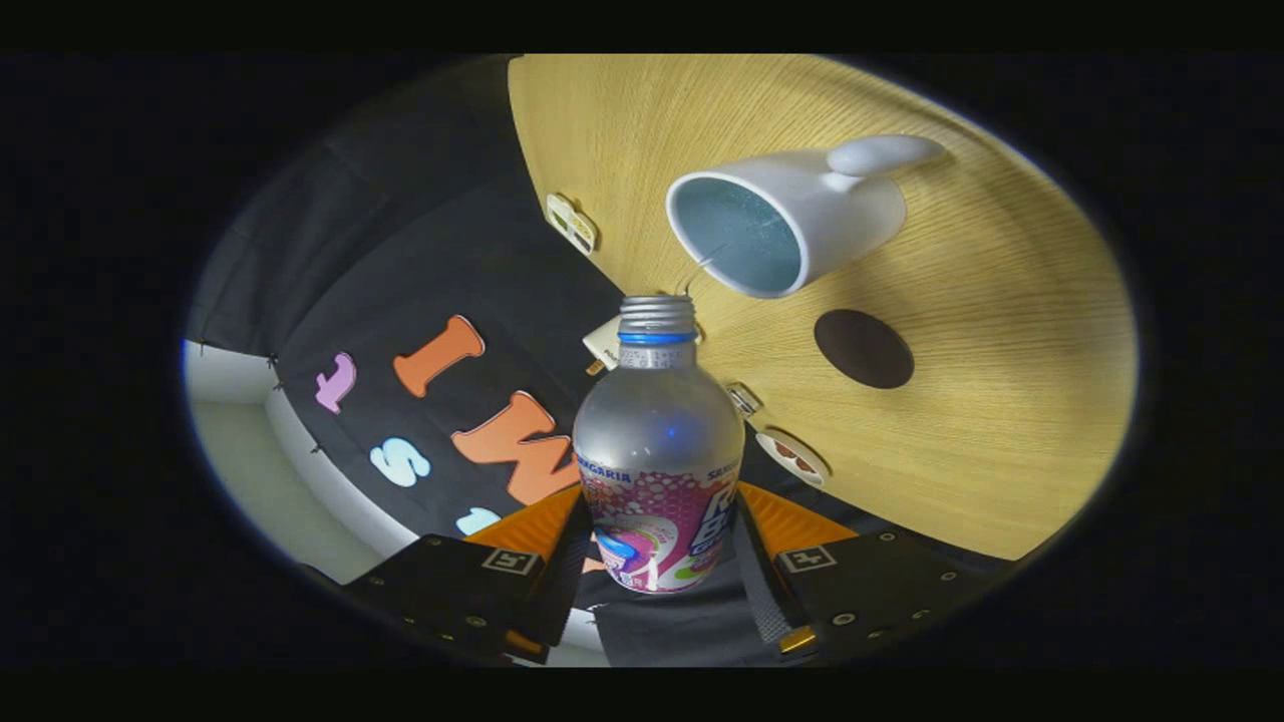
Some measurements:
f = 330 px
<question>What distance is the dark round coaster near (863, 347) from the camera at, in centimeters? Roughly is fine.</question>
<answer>19 cm</answer>
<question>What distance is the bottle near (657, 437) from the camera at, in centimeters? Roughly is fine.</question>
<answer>10 cm</answer>
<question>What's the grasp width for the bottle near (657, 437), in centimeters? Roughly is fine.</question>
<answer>6 cm</answer>
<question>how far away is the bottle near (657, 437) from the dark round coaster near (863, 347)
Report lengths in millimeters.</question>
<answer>173 mm</answer>
